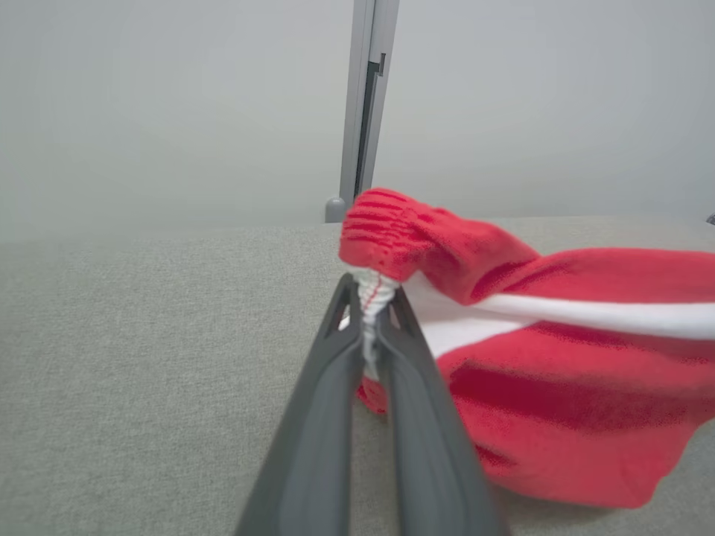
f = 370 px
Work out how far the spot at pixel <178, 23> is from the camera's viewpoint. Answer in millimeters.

487 mm

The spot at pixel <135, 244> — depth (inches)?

14.2 in

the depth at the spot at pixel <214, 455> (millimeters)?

203 mm

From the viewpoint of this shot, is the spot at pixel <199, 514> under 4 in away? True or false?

False

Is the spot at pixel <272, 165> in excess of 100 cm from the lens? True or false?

False

